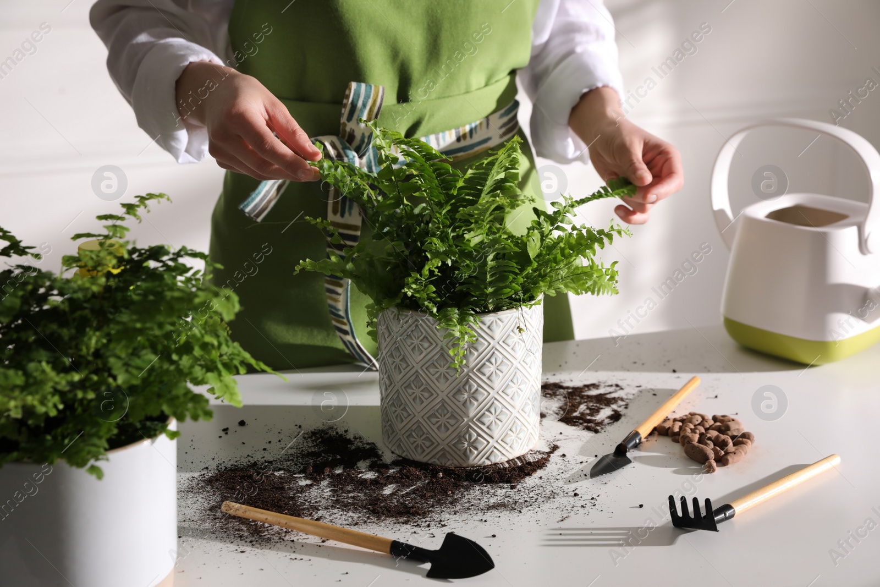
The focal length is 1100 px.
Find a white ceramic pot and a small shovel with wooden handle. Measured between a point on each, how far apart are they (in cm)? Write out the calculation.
White ceramic pot: pixel (465, 398), depth: about 88.8 cm
Small shovel with wooden handle: pixel (442, 560), depth: about 79.3 cm
Offset in the image plane: about 10.9 cm
Depth offset = 88.8 - 79.3 = 9.5 cm
Total distance = sqrt(offset in the image plane^2 + depth offset^2) = sqrt(10.9^2 + 9.5^2) = 14.5 cm
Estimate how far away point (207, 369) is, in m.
0.71
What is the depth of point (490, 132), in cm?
117.1
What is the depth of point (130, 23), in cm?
112.1
